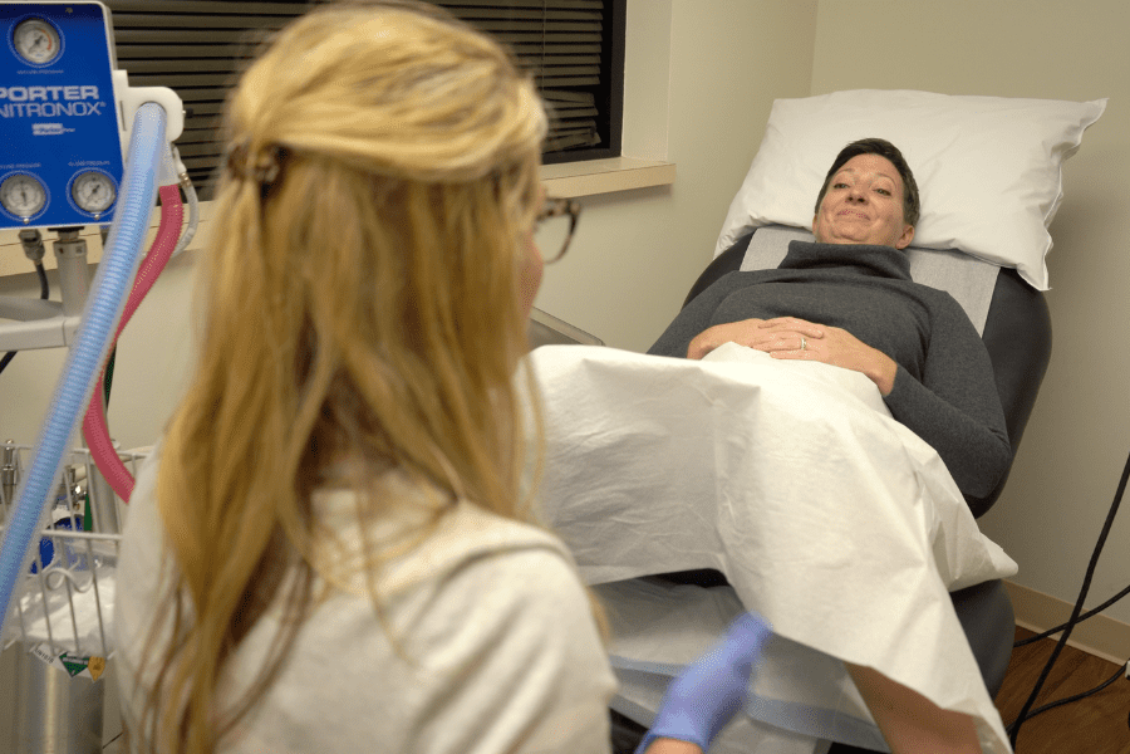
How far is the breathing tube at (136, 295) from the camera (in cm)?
94.9
